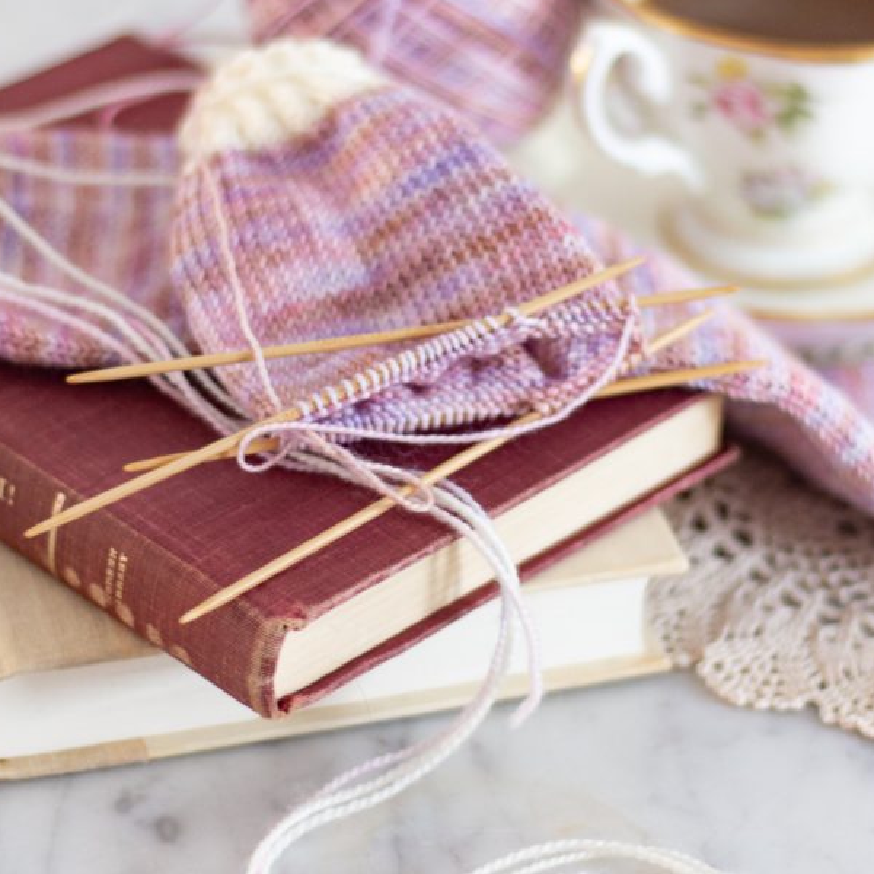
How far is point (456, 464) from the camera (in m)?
0.817
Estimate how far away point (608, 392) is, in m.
0.840
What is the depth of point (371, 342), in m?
0.817
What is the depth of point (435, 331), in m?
0.835
